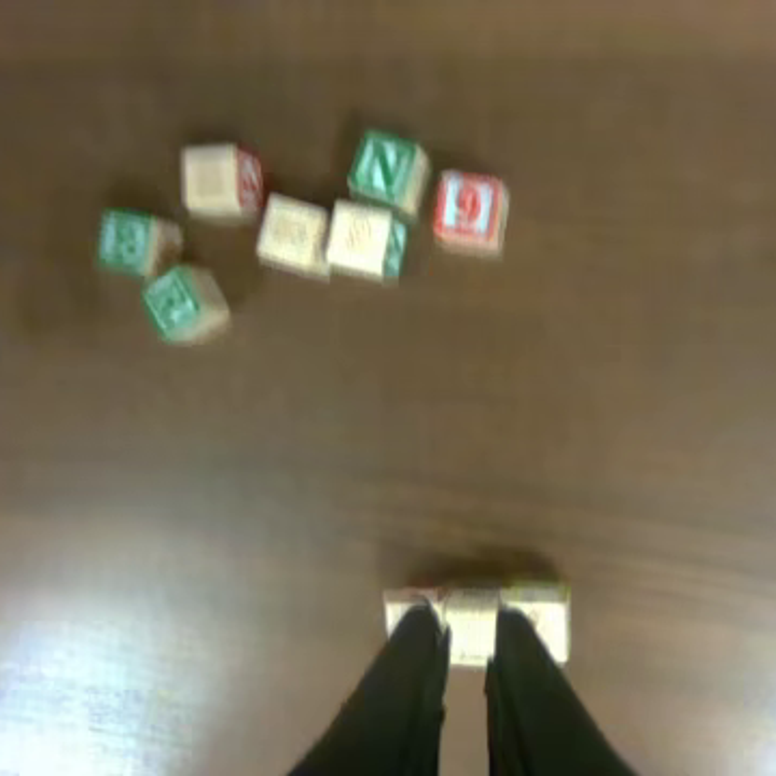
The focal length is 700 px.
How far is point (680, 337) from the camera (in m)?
0.36
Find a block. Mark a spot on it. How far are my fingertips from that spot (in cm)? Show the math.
Where the fingertips would meet: at (460, 642), depth ~ 9.5 cm
Block: at (389, 179), depth ~ 35.2 cm
Ahead = object depth - fingertip depth = 35.2 - 9.5 = 25.7 cm
Right of the fingertips ~ -3.6 cm
Down from the fingertips ~ -13.8 cm
Straight-line distance = sqrt(ahead**2 + right**2 + down**2) = sqrt(25.7**2 + (-3.6)**2 + (-13.8)**2) = 29.4 cm
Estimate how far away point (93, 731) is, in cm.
43.4
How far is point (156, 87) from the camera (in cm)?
40.8
